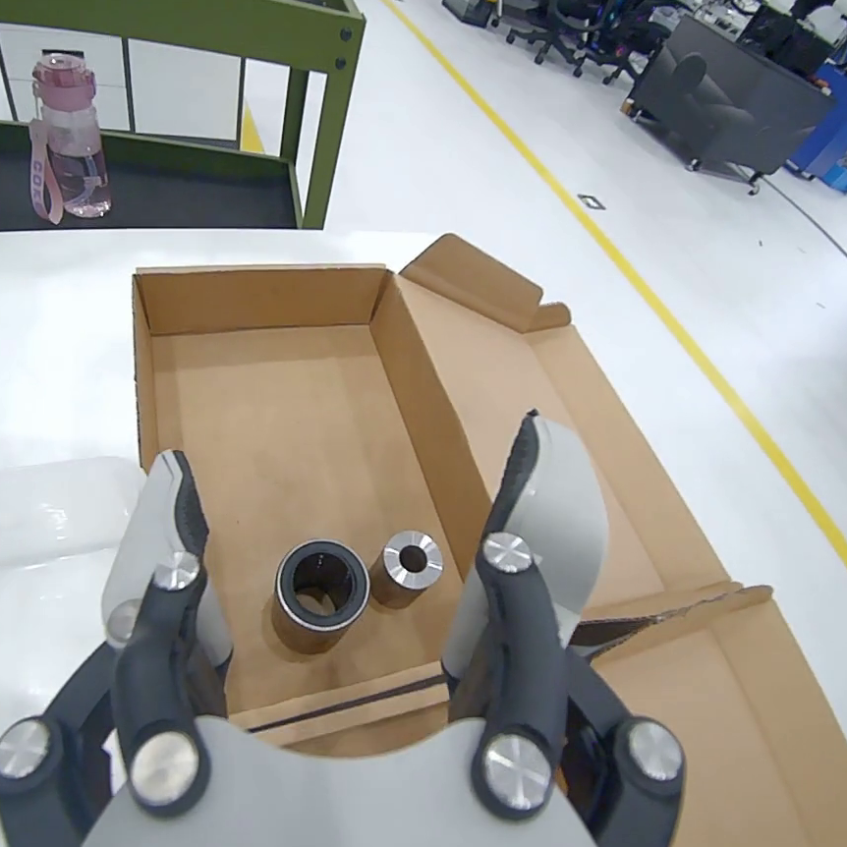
Input: What gripper opening do I need for the smaller silver cylinder at 406,568 in cm? Number only.
Output: 3.6
Input: i need the depth for the black steel-rimmed cylindrical bearing at 319,583
Report lengths in cm. Number only.
Output: 29.2
Input: Which would the camera see as farther away: the bottle or the smaller silver cylinder at 406,568?
Output: bottle
Input: What gripper opening do I need for the bottle in cm? Number only.
Output: 9.3
